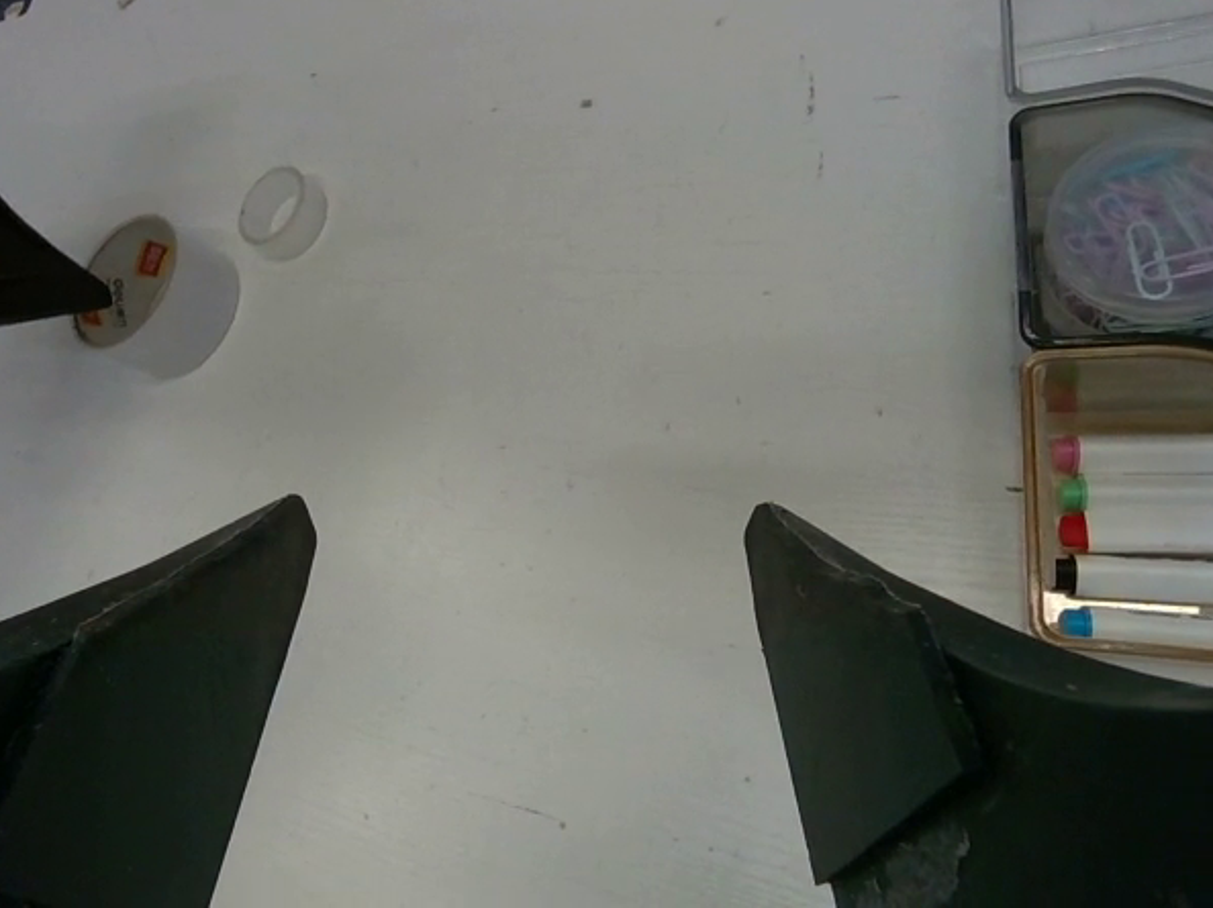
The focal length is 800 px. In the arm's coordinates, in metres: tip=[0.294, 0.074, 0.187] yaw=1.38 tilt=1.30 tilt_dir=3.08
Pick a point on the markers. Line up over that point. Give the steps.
Markers: at (1134, 541)
Where the gripper would land: (739, 634)
Error right in the picture ≈ 0.125 m
Error up in the picture ≈ 0.018 m
Picture right, in the arm's axes = (cos(yaw), sin(yaw)) = (cos(1.38), sin(1.38)) = (0.190, 0.982)
Picture up, in the arm's axes = (-sin(yaw), cos(yaw)) = (-0.982, 0.190)
Move = error right × picture right + error up × picture up = 0.125 × (0.190, 0.982) + 0.018 × (-0.982, 0.190) = (0.006, 0.126) m
Goal = tip + move = (0.294, 0.074) + (0.006, 0.126) = (0.300, 0.200) m
Length of the move = √(0.006² + 0.126²) = 0.126 m
Lined up before moving (within 0.02 m)? 0.126 ≥ 0.02, so no
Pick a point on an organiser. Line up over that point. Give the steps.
Organiser: at (1030, 511)
Where the gripper would land: (739, 634)
Error right in the picture ≈ 0.094 m
Error up in the picture ≈ 0.020 m
Picture right, in the arm's axes = (cos(yaw), sin(yaw)) = (cos(1.38), sin(1.38)) = (0.190, 0.982)
Picture up, in the arm's axes = (-sin(yaw), cos(yaw)) = (-0.982, 0.190)
Move = error right × picture right + error up × picture up = 0.094 × (0.190, 0.982) + 0.020 × (-0.982, 0.190) = (-0.002, 0.096) m
Goal = tip + move = (0.294, 0.074) + (-0.002, 0.096) = (0.292, 0.170) m
Length of the move = √((-0.002)² + 0.096²) = 0.096 m
Lined up before moving (within 0.02 m)? 0.096 ≥ 0.02, so no
